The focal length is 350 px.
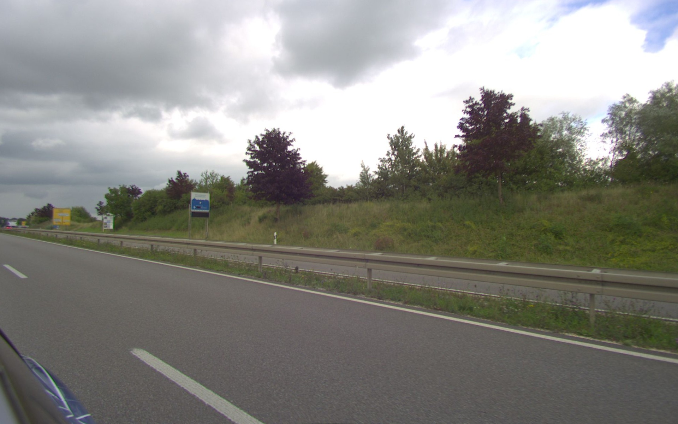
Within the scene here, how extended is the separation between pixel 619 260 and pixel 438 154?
1921 centimetres

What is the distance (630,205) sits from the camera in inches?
711

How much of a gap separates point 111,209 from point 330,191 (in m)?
54.7

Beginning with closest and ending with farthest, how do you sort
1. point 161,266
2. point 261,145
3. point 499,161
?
point 161,266 → point 499,161 → point 261,145

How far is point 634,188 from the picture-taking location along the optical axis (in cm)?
1935

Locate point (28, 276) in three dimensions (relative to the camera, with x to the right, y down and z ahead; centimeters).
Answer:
(-835, 174, 965)

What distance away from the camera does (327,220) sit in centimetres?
2986

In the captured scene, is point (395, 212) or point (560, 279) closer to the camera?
point (560, 279)

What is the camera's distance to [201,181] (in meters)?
72.7

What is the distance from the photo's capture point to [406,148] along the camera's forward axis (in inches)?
1416

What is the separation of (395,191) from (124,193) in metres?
64.8

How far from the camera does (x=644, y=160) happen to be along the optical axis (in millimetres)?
22137

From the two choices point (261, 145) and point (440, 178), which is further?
point (261, 145)

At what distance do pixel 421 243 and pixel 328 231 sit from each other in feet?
25.6

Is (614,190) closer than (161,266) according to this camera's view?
No

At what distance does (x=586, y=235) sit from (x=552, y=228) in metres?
1.50

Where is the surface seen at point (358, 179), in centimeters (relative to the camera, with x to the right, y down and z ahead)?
(254, -310, 3565)

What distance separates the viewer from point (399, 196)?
106 feet

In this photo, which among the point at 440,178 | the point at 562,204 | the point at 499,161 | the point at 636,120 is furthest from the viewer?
the point at 440,178

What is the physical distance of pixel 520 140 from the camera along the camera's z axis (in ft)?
69.8

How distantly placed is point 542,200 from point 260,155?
23.6 m

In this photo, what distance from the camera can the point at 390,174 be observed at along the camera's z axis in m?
34.7

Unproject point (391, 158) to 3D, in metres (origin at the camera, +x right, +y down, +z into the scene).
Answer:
(6.03, -5.37, 36.89)
